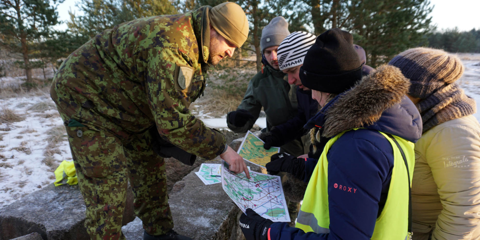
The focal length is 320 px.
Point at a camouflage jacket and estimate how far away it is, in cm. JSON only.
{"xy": [143, 79], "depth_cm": 123.8}
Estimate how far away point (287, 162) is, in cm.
139.7
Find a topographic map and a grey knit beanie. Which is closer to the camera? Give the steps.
Topographic map: at (256, 193), depth ≈ 133.8 cm
Grey knit beanie: at (427, 69), depth ≈ 117.2 cm
Depths: 117.2 < 133.8
Closer to the camera: grey knit beanie
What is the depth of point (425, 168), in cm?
119.2
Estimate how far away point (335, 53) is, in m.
1.009
